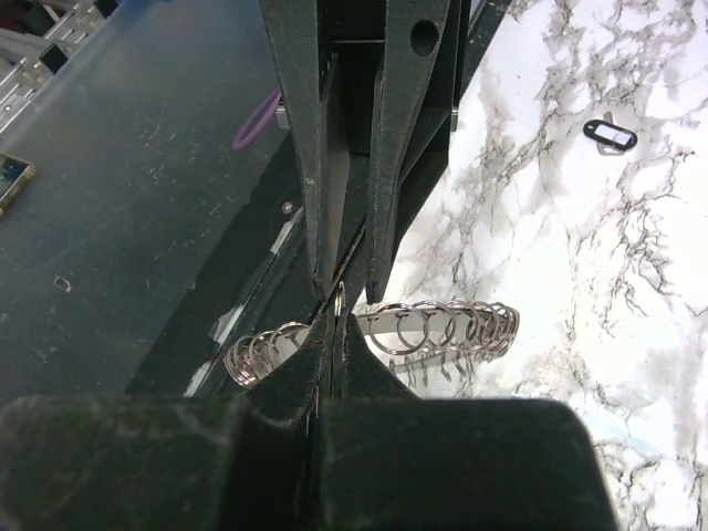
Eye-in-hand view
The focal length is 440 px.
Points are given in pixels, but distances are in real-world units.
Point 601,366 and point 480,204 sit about 170 mm from each other.
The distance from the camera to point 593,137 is 412 mm.
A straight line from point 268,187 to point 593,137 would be 323 mm long.
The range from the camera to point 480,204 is 404 mm.
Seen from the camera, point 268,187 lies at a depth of 449 mm.
